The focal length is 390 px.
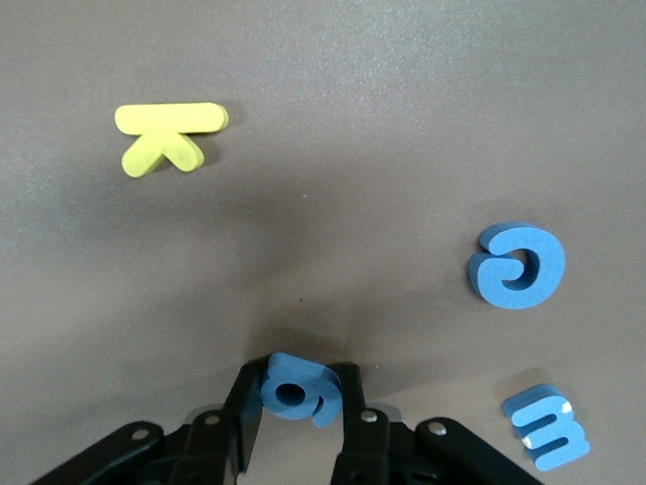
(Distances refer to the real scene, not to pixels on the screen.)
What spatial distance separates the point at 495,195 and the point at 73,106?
14.5 centimetres

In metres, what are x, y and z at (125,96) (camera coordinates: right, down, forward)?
(-0.064, -0.048, 0.125)

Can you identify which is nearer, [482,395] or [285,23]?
[285,23]

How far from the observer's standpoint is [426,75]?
12.5cm

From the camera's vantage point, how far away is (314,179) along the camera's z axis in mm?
134

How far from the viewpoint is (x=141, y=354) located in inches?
6.01

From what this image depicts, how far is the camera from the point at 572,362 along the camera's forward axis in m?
0.159

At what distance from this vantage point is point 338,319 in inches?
5.92

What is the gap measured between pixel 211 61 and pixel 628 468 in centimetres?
24.2

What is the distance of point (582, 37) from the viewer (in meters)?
0.123

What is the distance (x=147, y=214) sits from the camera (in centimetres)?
13.6

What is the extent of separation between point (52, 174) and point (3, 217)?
0.083ft

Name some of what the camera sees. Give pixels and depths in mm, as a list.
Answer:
- blue letter [300,386]: 147 mm

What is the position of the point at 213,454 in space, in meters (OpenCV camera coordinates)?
(-0.027, 0.051, 0.095)

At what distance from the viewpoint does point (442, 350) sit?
0.156 m

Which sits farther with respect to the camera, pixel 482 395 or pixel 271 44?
pixel 482 395
